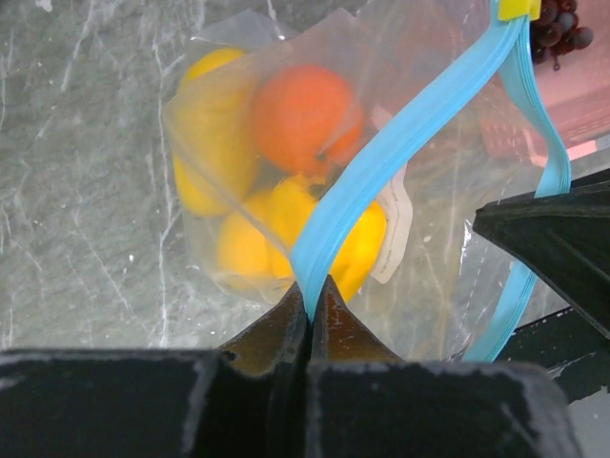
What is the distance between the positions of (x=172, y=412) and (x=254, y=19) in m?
0.400

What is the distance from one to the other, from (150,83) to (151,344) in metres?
0.239

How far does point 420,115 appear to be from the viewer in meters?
0.118

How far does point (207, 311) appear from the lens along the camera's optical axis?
15.77 inches

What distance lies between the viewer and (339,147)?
0.290 meters

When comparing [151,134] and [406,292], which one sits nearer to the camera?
[151,134]

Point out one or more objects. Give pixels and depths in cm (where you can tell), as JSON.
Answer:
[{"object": "zipper", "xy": [389, 143]}, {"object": "round orange fruit", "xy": [301, 114], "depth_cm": 30.7}, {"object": "yellow ovals", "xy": [203, 181], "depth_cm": 33.3}]

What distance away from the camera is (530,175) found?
0.426 metres

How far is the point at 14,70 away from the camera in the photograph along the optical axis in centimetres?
35.7

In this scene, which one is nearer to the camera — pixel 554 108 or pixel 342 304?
pixel 342 304

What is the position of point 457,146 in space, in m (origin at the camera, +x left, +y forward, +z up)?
(-0.157, 0.412, 0.085)

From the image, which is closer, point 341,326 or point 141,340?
point 341,326

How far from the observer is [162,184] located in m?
0.382

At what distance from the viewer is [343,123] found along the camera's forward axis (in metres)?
0.300

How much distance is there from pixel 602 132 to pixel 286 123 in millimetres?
289

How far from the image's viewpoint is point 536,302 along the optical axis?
1.458 feet

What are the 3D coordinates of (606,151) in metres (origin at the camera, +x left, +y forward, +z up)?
(-0.337, 0.433, 0.087)
